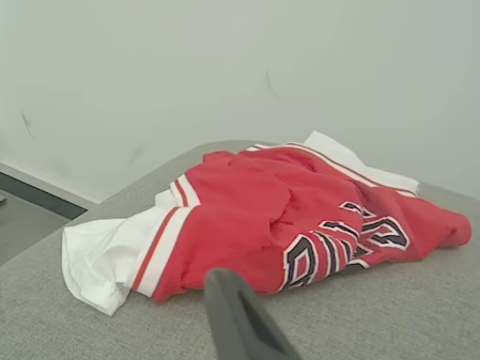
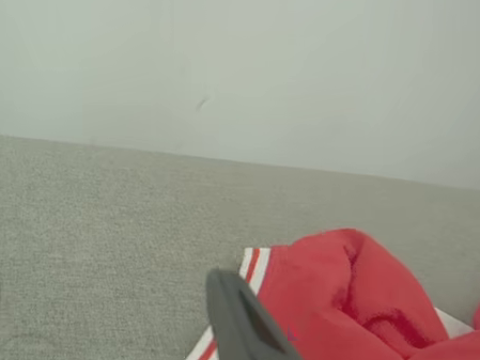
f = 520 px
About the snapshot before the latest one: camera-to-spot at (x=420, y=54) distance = 72.4 centimetres
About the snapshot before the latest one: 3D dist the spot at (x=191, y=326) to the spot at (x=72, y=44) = 70.7 centimetres
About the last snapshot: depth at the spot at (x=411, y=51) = 71.2 centimetres
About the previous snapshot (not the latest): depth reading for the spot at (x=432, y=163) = 75.0 centimetres
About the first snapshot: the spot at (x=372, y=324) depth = 32.3 centimetres
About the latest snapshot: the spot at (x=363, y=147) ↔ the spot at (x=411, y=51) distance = 12.2 centimetres
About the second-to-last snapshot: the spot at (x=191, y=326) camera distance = 29.1 centimetres
